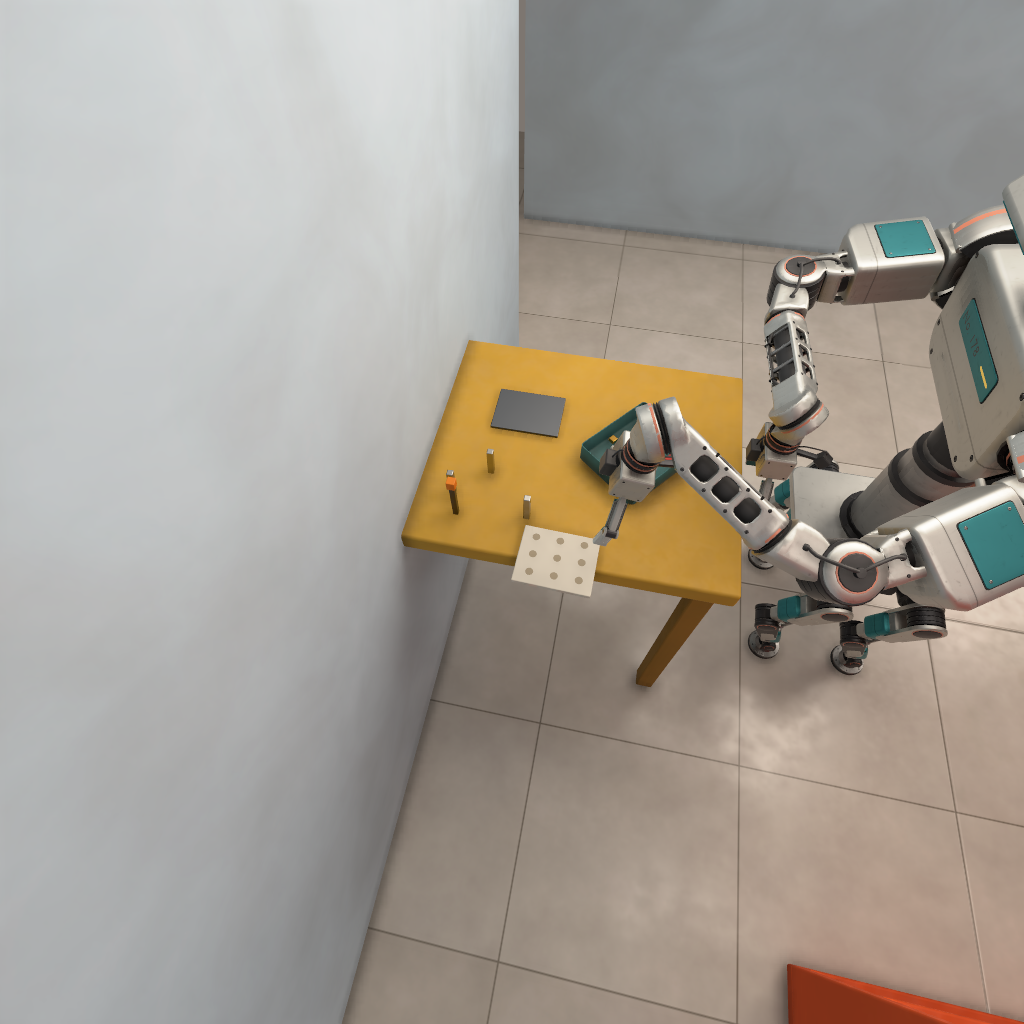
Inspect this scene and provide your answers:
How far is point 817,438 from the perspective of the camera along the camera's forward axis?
92.49 inches

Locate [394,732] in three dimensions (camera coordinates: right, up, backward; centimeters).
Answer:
(-29.3, -55.1, -145.8)

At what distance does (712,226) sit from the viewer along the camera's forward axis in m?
2.954

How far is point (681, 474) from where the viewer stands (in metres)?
0.857

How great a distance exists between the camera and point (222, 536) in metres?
0.606

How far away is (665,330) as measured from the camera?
267.6 centimetres

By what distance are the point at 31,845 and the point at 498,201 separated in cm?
161.7

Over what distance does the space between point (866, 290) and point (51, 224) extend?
1328 millimetres

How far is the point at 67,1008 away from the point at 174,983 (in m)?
0.192

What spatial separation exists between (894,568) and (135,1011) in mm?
1053

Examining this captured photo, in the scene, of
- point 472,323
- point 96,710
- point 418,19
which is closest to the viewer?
point 96,710

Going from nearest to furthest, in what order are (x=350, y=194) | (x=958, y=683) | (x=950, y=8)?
(x=350, y=194) < (x=958, y=683) < (x=950, y=8)

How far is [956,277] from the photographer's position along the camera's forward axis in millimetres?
1173

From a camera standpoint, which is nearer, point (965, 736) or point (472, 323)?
point (472, 323)

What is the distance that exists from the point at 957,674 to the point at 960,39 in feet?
7.569

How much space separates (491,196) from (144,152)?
1.219 metres

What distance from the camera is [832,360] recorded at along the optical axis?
2570 millimetres

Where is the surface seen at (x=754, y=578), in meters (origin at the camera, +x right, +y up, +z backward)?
(0.846, -0.232, -2.037)

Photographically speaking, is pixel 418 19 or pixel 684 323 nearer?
pixel 418 19

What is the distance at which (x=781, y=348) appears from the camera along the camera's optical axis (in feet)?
3.694

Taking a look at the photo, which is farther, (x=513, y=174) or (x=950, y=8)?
(x=950, y=8)

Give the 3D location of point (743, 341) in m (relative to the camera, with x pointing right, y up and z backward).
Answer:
(1.045, 0.769, -2.635)

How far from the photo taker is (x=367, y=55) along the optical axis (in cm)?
73.3
